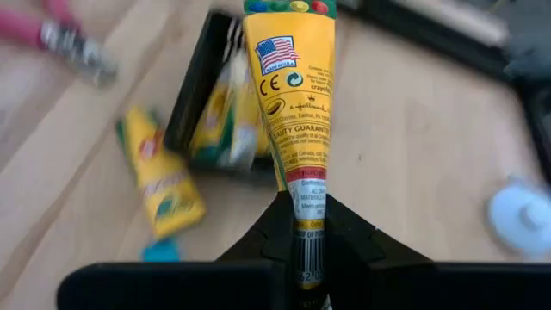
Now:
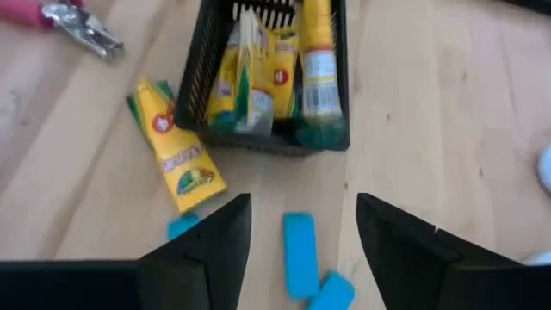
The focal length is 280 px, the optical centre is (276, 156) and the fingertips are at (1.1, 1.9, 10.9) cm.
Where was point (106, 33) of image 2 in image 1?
[98, 60]
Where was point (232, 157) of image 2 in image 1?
[214, 183]
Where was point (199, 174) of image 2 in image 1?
[179, 200]
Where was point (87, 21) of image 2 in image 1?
[82, 47]
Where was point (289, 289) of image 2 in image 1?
out of view
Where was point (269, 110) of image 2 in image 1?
[250, 146]
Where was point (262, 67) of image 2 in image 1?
[247, 106]
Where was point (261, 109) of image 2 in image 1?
[243, 145]
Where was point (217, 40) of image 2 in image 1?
[207, 77]
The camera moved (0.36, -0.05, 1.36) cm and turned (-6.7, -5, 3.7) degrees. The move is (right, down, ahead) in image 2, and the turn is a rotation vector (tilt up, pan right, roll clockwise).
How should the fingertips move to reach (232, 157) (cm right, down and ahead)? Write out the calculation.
Match in image 1: (214, 183)
Lens distortion: small
Without the rotation = (214, 183) rotated by (6.7, 5, -3.7) degrees = (240, 153)
Parallax in x = 240 - 232 = 8 px, too small to triangulate
Depth: about 21.8 cm
Right of the camera = (x - centre x) * depth / focal length = (232 - 276) * 21.8 / 280 = -3.4 cm
Down from the camera = (y - centre y) * depth / focal length = (157 - 156) * 21.8 / 280 = 0.1 cm
Offset = (right, down, depth) - fingertips = (-3.4, 0.1, 21.8) - (1.1, 1.9, 10.9) = (-4.5, -1.8, 10.9) cm
Is that point where the fingertips would close? no
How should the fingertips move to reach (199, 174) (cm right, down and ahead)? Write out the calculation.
Match in image 1: (179, 200)
Lens distortion: small
Without the rotation = (179, 200) rotated by (6.7, 5, -3.7) degrees = (209, 171)
Parallax in x = 209 - 199 = 10 px
Pixels from centre = 209 - 276 = -67 px
Depth = (focal length * move right - pixels from centre * move ahead) / parallax = (280 * 0.36 - (-67) * 1.36) / 10 = (100.8 - (-91.12)) / 10 = 191.92 / 10 = 19.2 cm
Right of the camera = (x - centre x) * depth / focal length = (199 - 276) * 19.2 / 280 = -5.3 cm
Down from the camera = (y - centre y) * depth / focal length = (174 - 156) * 19.2 / 280 = 1.2 cm
Offset = (right, down, depth) - fingertips = (-5.3, 1.2, 19.2) - (1.1, 1.9, 10.9) = (-6.4, -0.7, 8.3) cm
Is that point where the fingertips would close? no
